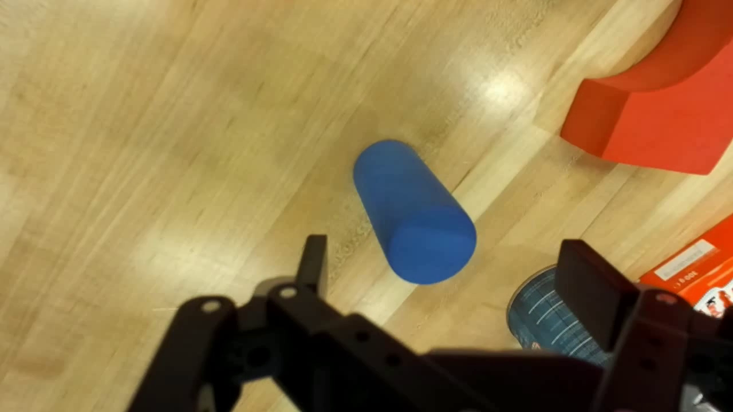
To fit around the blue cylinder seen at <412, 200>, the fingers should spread 3.5 centimeters.
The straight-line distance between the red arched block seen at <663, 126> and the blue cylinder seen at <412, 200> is 13.8 centimeters.
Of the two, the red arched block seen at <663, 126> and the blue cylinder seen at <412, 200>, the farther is the red arched block.
